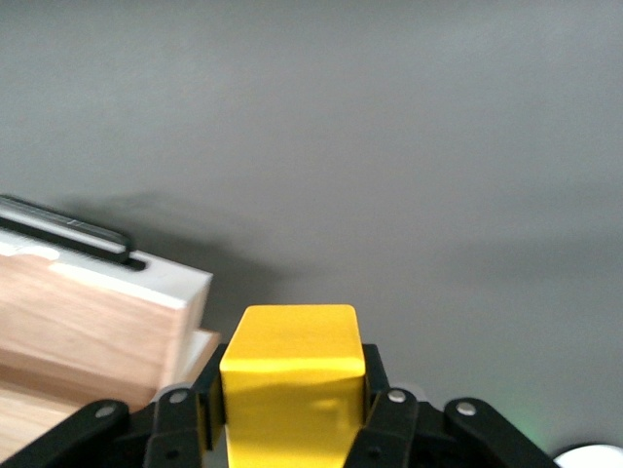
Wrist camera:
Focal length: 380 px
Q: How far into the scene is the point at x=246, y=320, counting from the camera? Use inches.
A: 6.2 in
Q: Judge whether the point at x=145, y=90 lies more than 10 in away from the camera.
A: Yes
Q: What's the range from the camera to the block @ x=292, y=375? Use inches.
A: 4.9 in
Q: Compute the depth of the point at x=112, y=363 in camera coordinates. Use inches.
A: 18.9 in
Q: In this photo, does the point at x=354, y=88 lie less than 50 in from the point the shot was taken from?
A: Yes
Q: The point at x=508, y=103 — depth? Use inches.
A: 18.5 in
